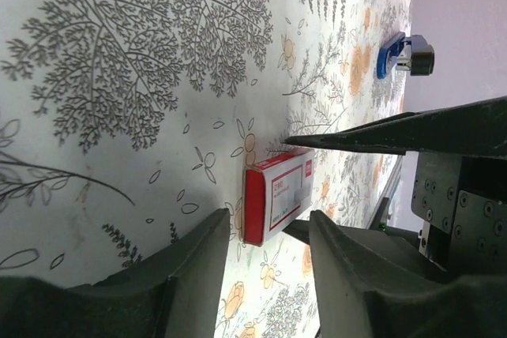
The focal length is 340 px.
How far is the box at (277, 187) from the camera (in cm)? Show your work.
Actual span ~ 4.2 cm
Opposite edges: (276, 233), (279, 155)
Span in the image = sqrt((279 - 276)**2 + (233 - 155)**2) = 78 px
Distance = focal length * actual span / span in the image = 340 * 4.2 / 78 = 18.3 cm
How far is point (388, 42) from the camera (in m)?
0.43
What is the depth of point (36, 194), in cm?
7.9
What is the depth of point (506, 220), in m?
0.12
